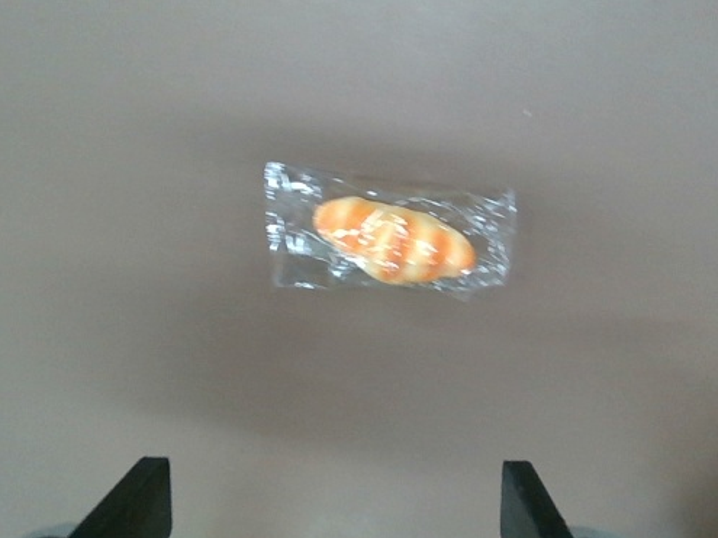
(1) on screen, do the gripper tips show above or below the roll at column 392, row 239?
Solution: Below.
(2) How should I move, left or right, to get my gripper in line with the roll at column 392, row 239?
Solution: Right.
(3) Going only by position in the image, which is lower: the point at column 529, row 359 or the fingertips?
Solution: The fingertips.
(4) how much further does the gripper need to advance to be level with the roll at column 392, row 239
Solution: 27.7 centimeters.
